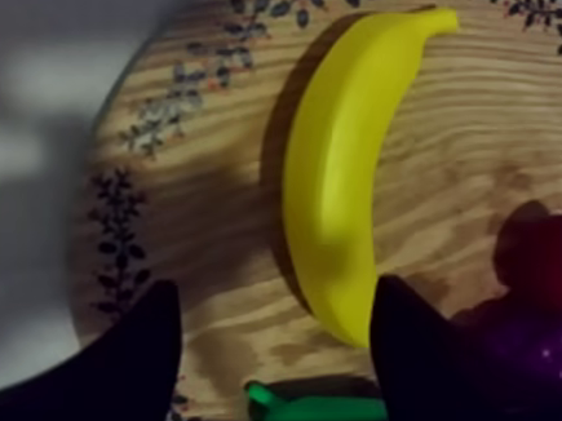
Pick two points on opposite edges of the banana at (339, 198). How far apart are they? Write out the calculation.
Real size ~ 12.8 cm
Edges: (310, 306), (392, 13)
Size in the image = sqrt((392 - 310)**2 + (306 - 13)**2) = 304 px
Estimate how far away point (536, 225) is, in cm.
23.9
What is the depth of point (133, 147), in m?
0.19
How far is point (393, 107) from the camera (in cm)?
19.6
